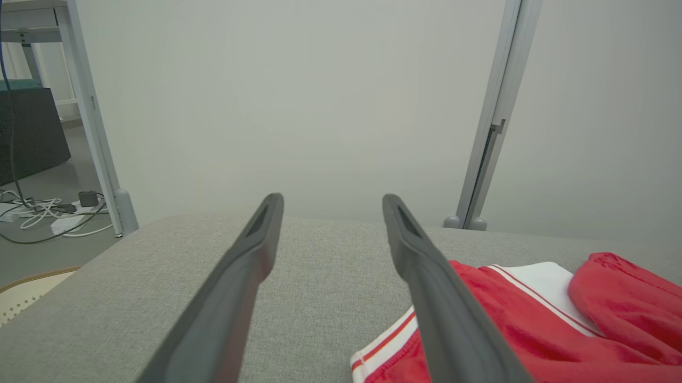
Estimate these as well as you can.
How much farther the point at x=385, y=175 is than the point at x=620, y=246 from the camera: 29.8cm.
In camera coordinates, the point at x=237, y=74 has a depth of 62.3cm.
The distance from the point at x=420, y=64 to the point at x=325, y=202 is 42.1cm.
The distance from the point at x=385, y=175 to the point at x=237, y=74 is 44.3cm.
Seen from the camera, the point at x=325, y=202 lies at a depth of 73.7cm.
